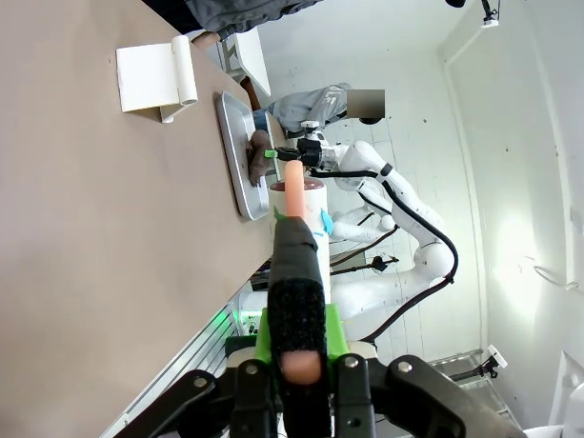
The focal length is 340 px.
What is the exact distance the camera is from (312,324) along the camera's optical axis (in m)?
0.105

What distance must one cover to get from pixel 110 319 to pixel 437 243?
88.1 centimetres

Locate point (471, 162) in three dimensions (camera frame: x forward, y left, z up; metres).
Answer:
(3.646, -2.098, 0.692)

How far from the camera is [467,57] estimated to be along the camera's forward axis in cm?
303.0

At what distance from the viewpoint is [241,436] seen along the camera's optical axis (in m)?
0.073

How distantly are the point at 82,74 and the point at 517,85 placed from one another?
115.90 inches

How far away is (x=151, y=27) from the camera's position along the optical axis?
1.761ft

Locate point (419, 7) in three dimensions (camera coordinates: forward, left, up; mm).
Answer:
(2732, -1206, 2065)

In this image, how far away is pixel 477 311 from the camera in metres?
3.903

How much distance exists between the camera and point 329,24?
3148mm

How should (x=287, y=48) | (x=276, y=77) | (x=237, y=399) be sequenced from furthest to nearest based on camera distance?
(x=276, y=77), (x=287, y=48), (x=237, y=399)

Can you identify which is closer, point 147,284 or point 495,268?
point 147,284

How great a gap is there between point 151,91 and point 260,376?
463 mm

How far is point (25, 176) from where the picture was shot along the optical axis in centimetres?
24.9

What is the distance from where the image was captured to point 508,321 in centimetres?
307.9

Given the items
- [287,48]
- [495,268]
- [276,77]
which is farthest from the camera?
[276,77]

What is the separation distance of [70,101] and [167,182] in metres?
0.232

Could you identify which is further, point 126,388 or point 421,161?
point 421,161

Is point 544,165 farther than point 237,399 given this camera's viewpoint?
Yes

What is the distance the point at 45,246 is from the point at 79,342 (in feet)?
0.326

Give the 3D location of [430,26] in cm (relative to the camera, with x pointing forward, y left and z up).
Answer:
(306.9, -144.4, 207.5)

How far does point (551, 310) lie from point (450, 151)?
2292 mm

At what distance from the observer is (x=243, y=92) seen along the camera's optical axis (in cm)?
120.0
